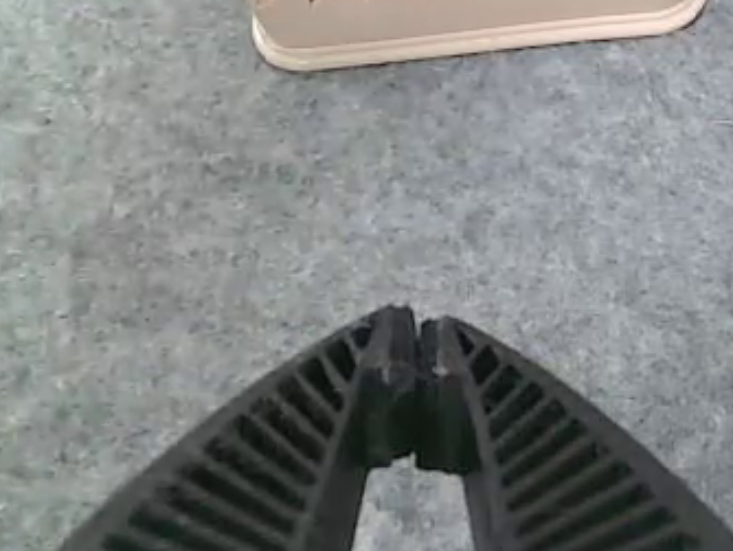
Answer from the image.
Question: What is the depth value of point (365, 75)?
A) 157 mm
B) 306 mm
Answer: B

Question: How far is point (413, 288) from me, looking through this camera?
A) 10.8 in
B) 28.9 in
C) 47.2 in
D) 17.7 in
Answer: A

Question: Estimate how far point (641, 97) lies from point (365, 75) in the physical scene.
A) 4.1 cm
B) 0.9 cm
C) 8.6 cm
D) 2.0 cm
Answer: C

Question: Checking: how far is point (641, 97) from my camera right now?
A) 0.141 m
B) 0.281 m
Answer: B

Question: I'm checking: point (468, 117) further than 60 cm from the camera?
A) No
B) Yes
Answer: A

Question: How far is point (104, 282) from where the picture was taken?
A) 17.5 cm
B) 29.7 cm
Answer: B

